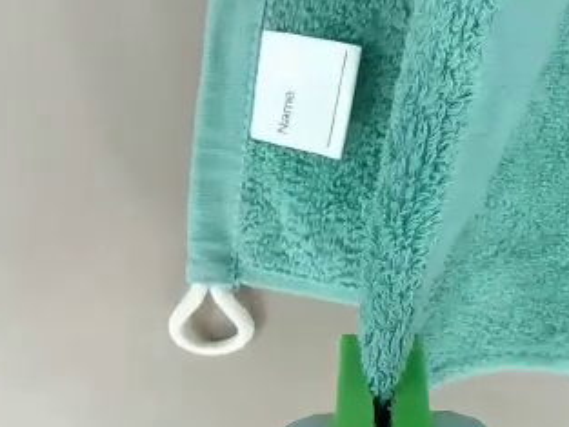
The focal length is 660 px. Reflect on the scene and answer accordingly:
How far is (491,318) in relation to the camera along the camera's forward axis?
0.191 m

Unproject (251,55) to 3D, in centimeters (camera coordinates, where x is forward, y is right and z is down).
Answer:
(18.4, -1.0, -4.5)

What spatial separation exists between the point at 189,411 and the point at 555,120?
16.7 cm

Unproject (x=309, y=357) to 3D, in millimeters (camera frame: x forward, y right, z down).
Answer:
(222, 8, 49)

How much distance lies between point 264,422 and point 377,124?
0.121m

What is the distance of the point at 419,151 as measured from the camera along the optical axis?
132 millimetres

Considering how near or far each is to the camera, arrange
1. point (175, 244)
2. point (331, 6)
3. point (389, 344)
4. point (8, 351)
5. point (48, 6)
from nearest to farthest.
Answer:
point (389, 344) → point (331, 6) → point (48, 6) → point (175, 244) → point (8, 351)

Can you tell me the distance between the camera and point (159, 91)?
19.7cm

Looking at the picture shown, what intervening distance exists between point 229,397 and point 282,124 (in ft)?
0.346

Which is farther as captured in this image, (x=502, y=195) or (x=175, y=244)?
(x=175, y=244)

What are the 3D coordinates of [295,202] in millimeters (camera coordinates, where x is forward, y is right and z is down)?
(198, 3, -3)

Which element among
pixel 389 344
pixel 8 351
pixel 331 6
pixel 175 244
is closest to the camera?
pixel 389 344

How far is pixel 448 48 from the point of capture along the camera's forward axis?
0.127 metres

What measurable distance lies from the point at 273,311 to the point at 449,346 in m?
0.059

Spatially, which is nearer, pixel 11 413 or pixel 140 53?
pixel 140 53

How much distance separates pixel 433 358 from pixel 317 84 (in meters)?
0.091

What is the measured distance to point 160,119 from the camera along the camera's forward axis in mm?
200

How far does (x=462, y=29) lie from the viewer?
0.126 meters

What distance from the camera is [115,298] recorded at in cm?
22.9

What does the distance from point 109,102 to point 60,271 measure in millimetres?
68

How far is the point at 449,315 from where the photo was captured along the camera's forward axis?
192 millimetres

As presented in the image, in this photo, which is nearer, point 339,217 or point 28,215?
point 339,217

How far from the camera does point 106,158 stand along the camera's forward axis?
20.9cm
